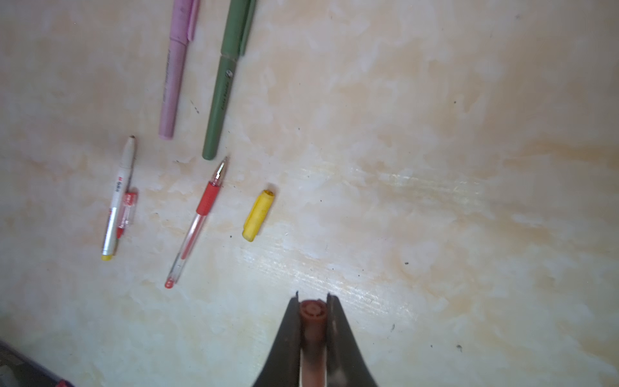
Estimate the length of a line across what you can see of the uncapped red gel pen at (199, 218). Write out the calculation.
Physical span ≈ 13.7 cm
Opposite edges: (169, 288), (227, 157)
Apparent span = √((227 - 169)² + (288 - 157)²) = 143 px
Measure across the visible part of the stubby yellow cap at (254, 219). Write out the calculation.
Physical span ≈ 4.4 cm
Opposite edges: (245, 239), (269, 191)
Apparent span = √((269 - 245)² + (239 - 191)²) = 54 px
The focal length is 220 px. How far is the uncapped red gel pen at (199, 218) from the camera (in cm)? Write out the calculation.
Distance from the camera = focal length · physical span / apparent span = 220 · 13.7 / 143 = 21.1 cm
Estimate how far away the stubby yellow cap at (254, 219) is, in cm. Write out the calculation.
Distance from the camera = focal length · physical span / apparent span = 220 · 4.4 / 54 = 17.9 cm
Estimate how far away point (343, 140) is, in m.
0.17
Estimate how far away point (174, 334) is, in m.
0.23
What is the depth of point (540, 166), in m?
0.14
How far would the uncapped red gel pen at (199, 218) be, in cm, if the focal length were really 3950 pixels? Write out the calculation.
Distance from the camera = focal length · physical span / apparent span = 3950 · 13.7 / 143 = 378.4 cm
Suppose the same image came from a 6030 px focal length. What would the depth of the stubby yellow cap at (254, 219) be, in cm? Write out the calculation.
Distance from the camera = focal length · physical span / apparent span = 6030 · 4.4 / 54 = 491.3 cm
